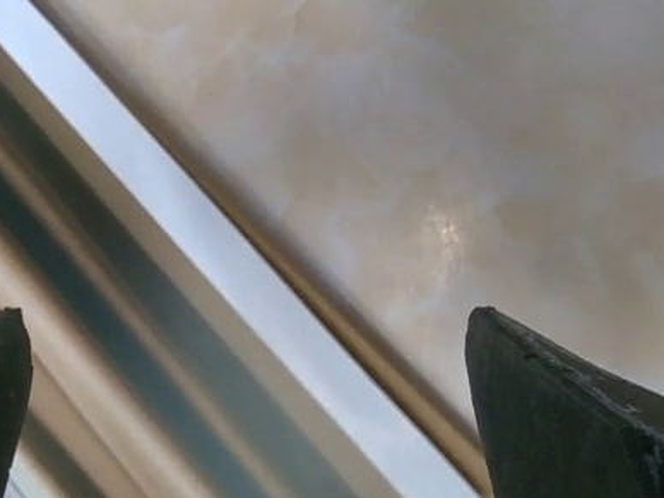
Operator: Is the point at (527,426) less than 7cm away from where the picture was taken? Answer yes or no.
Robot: no
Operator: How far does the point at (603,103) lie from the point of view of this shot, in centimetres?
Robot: 15.1cm
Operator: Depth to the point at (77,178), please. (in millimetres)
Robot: 198mm
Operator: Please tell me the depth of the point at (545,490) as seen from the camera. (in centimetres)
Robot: 11.3cm
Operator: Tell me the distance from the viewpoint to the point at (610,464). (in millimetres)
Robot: 93mm
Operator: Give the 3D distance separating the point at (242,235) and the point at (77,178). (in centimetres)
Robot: 5.1cm
